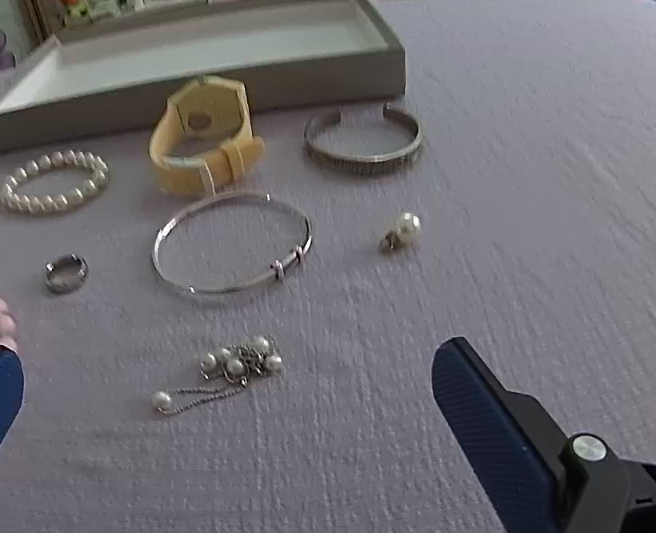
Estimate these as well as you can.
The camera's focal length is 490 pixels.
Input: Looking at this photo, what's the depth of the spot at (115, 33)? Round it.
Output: around 17 inches
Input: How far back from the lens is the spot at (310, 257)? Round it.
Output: around 8 inches
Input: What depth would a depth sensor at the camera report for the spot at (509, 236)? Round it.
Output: around 8 inches
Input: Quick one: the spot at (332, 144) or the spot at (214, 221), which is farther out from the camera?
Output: the spot at (332, 144)
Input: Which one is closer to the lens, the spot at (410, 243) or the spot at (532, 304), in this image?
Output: the spot at (532, 304)
